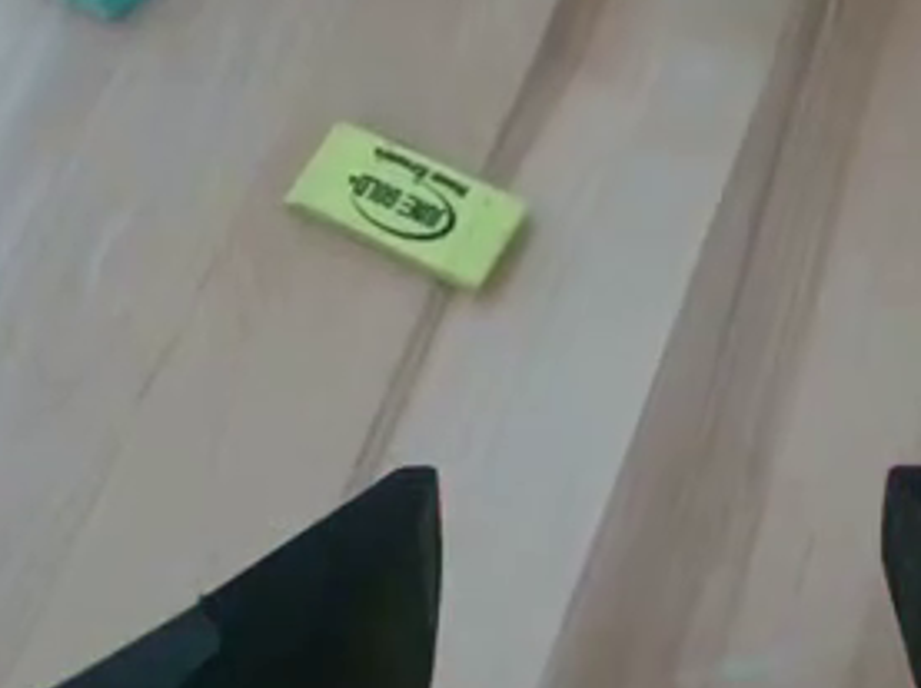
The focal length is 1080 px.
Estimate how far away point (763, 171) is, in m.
0.207
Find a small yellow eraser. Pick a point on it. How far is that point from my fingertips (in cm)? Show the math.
Where the fingertips would meet: at (670, 520), depth ≈ 11.0 cm
Small yellow eraser: at (374, 187), depth ≈ 21.4 cm
Forward = object depth - fingertip depth = 21.4 - 11.0 = 10.4 cm
Right of the fingertips ≈ -4.9 cm
Down from the fingertips ≈ -4.8 cm
Distance = sqrt(forward^2 + right^2 + down^2) = sqrt(10.4^2 + (-4.9)^2 + (-4.8)^2) = 12.5 cm
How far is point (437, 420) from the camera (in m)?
0.201
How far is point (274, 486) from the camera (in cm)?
20.2
